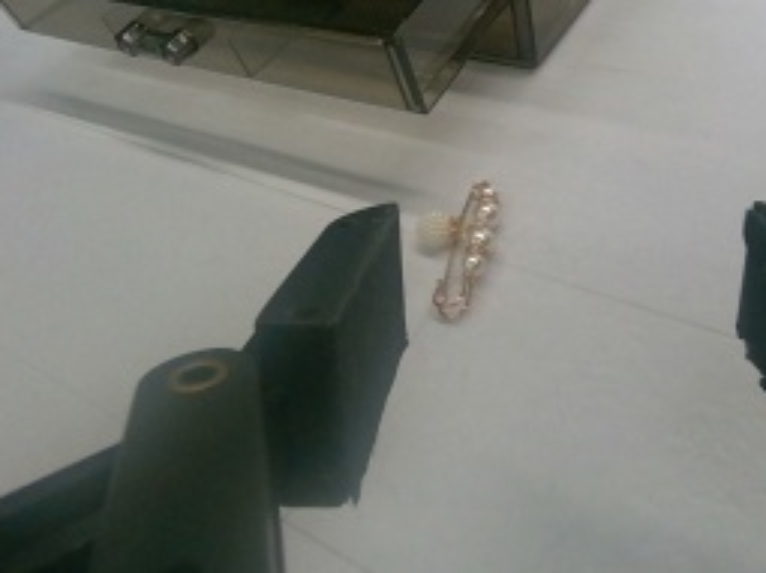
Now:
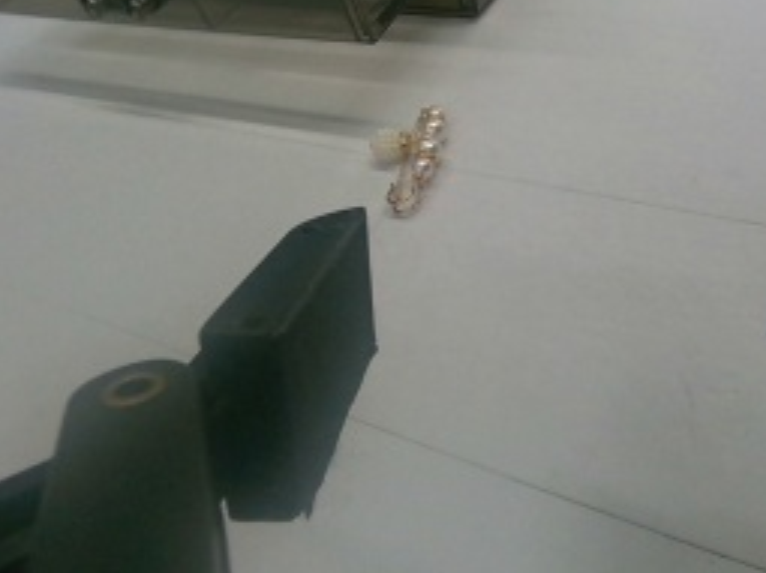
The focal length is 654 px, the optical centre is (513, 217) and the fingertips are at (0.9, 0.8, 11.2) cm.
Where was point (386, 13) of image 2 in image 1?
[439, 79]
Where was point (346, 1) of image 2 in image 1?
[399, 71]
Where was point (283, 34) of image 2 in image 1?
[327, 92]
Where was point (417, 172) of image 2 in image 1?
[468, 270]
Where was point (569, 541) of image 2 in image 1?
out of view
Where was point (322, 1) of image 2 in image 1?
[372, 65]
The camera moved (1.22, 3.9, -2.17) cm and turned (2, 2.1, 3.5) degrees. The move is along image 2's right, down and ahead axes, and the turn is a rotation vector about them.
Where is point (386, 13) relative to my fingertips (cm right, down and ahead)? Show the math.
Match in image 1: (439, 79)
Lens distortion: small
With the camera's turn undone = (439, 79) rotated by (-2, -2.1, -3.5) degrees = (408, 108)
Shift in y = 108 − 13 = 95 px
Pixels from centre = 108 − 217 = -109 px
Depth = (focal length × move down − pixels from centre × move ahead) / shift = (654 × 3.9 − (-109) × (-2.17)) / 95 = (2550.6 − 236.53) / 95 = 2314.07 / 95 = 24.4 cm
Right of the camera = (x − centre x) × depth / focal length = (386 − 513) × 24.4 / 654 = -4.7 cm
Down from the camera = (y − centre y) × depth / focal length = (13 − 217) × 24.4 / 654 = -7.6 cm
Offset = (right, down, depth) − fingertips = (-4.7, -7.6, 24.4) − (0.9, 0.8, 11.2) = (-5.6, -8.4, 13.2) cm
If I closed now, would that point be between the fingertips? no
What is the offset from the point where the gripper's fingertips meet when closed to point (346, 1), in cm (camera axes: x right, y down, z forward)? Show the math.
Match in image 1: (399, 71)
Lens distortion: small
With the camera's turn undone = (399, 71) rotated by (-2, -2.1, -3.5) degrees = (367, 102)
Shift in y = 102 − 1 = 101 px
Pixels from centre = 102 − 217 = -115 px
Depth = (focal length × move down − pixels from centre × move ahead) / shift = (654 × 3.9 − (-115) × (-2.17)) / 101 = (2550.6 − 249.55) / 101 = 2301.05 / 101 = 22.8 cm
Right of the camera = (x − centre x) × depth / focal length = (346 − 513) × 22.8 / 654 = -5.8 cm
Down from the camera = (y − centre y) × depth / focal length = (1 − 217) × 22.8 / 654 = -7.5 cm
Offset = (right, down, depth) − fingertips = (-5.8, -7.5, 22.8) − (0.9, 0.8, 11.2) = (-6.7, -8.3, 11.6) cm
If I closed now, would that point be between the fingertips? no
